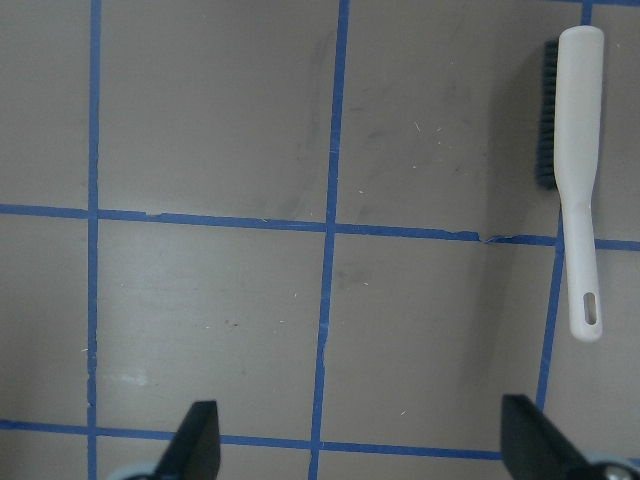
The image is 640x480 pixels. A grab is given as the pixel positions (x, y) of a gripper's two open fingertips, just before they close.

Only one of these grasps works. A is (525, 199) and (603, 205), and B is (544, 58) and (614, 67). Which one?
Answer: A

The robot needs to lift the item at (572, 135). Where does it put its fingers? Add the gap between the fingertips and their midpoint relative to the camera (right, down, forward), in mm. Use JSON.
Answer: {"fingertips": [[531, 179], [598, 171]], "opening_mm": 63, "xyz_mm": [230, -63, 438]}

